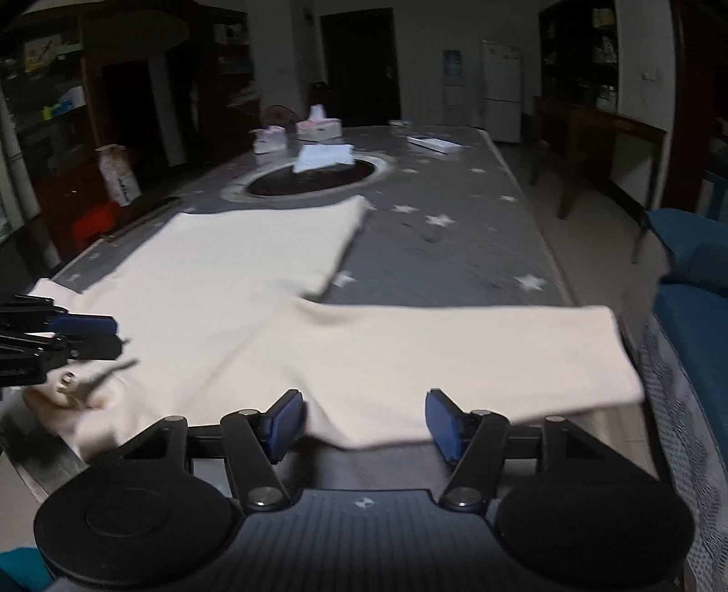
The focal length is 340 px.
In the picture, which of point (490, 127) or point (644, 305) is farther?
point (490, 127)

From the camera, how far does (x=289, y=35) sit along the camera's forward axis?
300.1 cm

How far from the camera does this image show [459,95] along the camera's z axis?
3.753 m

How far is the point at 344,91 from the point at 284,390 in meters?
5.052

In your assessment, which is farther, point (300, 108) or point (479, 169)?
point (300, 108)

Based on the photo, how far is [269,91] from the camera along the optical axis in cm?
347.1

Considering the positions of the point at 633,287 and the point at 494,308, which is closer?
the point at 494,308

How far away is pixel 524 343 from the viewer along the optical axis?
0.190 meters

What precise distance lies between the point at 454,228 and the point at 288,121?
4232mm

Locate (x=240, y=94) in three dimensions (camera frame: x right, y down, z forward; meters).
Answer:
(-1.495, -2.680, 3.260)

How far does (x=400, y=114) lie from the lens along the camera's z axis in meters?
4.178

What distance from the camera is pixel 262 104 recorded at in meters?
3.572

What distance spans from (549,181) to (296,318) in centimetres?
316.1

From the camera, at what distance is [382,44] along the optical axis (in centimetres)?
358.0

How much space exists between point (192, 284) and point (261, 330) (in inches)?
4.91

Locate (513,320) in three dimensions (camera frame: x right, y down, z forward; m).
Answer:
(0.098, 0.003, 0.206)

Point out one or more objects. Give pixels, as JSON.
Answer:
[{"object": "collar", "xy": [68, 396]}]

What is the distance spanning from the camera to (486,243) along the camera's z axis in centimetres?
30.2
